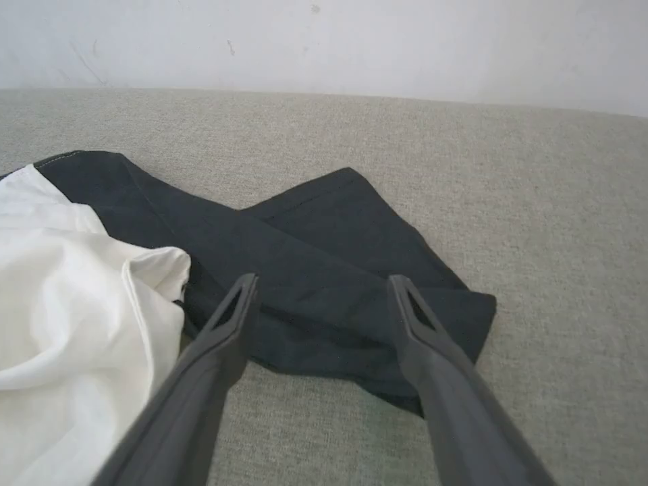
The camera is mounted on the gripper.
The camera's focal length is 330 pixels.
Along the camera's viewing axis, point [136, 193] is 24.7 centimetres out.
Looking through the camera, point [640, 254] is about 20.4 centimetres away.
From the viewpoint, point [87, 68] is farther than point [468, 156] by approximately 27.8 centimetres.
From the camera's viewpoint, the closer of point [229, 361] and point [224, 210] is point [229, 361].
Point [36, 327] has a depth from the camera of 15.6 centimetres.
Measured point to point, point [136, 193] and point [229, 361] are 21.1 centimetres apart.
